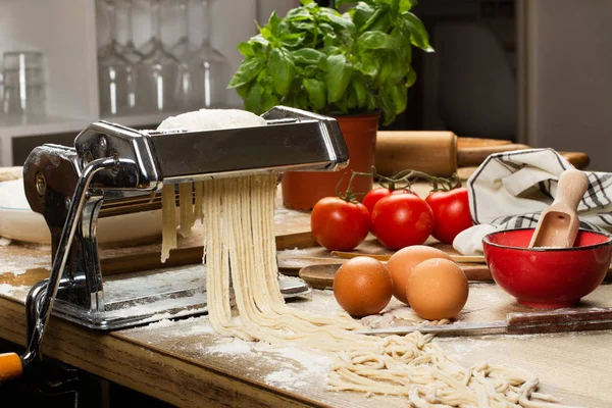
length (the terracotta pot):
0.15 metres
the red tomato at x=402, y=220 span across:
0.06 metres
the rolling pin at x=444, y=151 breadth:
0.06 metres
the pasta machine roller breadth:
0.19 metres
